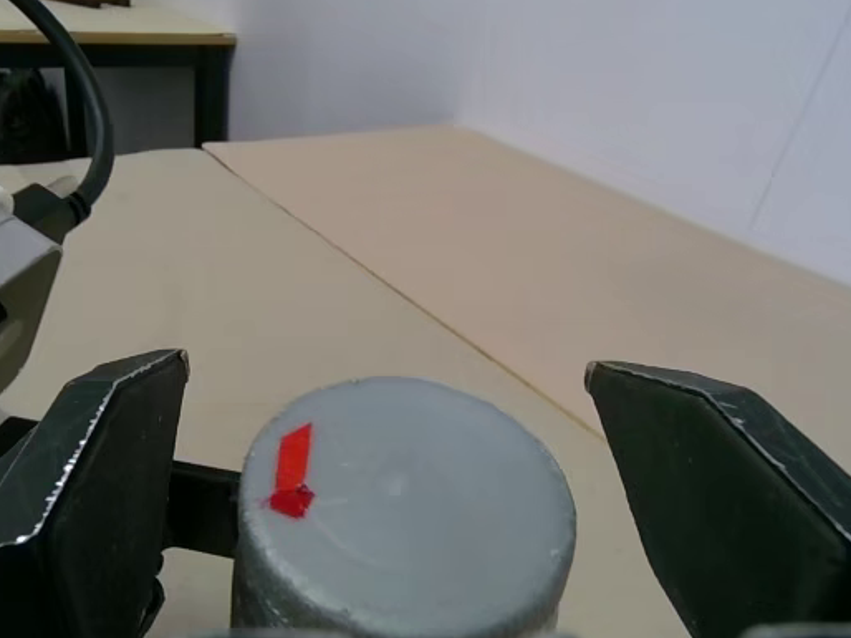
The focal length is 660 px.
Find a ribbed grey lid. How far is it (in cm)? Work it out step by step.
Location: (398, 524)
Endpoints: (239, 513), (574, 539)
Size in pixels = sqrt((574 - 239)^2 + (539 - 513)^2) = 336 px
Real size: about 4.6 cm
Distance = focal length * real size / size in pixels = 660 * 4.6 / 336 = 9.0 cm
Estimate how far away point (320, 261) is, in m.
0.509
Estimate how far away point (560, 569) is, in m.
0.085
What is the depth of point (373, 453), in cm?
8.8
